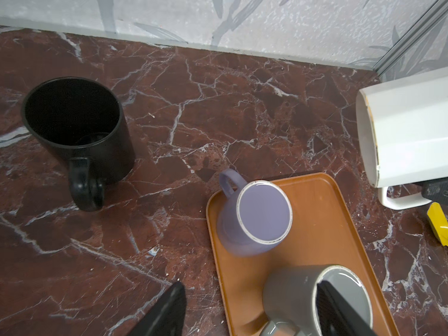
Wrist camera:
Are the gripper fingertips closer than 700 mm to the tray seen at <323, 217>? Yes.
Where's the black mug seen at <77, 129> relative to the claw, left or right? Left.
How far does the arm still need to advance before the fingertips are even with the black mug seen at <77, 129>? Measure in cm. About 20.2 cm.
